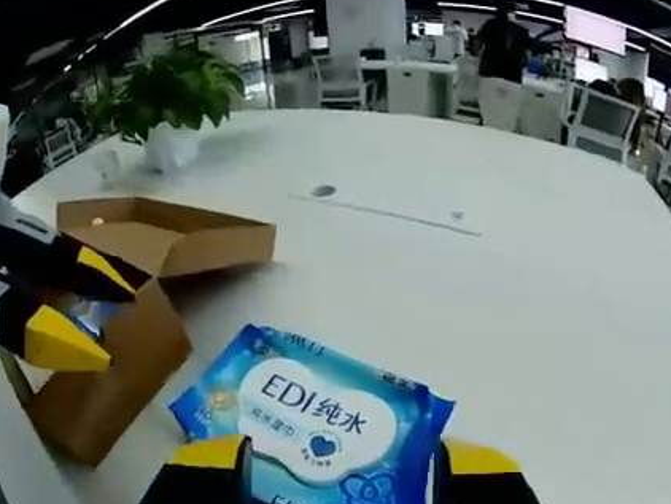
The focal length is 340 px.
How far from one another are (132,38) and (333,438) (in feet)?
22.94

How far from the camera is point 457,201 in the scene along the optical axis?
48.5 cm

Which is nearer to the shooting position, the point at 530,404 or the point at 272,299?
the point at 530,404

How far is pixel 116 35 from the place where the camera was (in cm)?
423.0

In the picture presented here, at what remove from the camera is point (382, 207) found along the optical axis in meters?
0.48

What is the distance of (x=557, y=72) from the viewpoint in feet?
12.27

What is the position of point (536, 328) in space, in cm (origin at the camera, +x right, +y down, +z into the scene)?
(19.2, 6.9, 27.5)

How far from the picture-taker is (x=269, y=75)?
5.08 metres

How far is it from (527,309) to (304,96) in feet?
15.98

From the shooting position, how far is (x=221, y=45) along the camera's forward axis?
17.212 feet

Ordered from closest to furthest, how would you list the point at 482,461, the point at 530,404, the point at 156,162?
the point at 482,461 → the point at 530,404 → the point at 156,162

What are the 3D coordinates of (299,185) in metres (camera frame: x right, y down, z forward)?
(-0.060, -0.114, 0.563)

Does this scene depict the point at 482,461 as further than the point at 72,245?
No

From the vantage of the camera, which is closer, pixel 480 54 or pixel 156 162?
pixel 156 162

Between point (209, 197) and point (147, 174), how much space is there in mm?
340

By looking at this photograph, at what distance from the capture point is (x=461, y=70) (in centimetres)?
250.8

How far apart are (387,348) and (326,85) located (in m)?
3.37

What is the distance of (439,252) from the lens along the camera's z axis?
0.38 meters

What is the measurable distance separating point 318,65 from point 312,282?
333.1 cm

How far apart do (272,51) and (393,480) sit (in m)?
6.58

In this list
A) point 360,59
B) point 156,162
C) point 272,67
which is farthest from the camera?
point 272,67

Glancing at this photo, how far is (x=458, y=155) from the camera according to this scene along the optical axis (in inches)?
25.77

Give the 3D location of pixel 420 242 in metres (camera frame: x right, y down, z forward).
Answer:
(0.103, -0.012, 0.401)
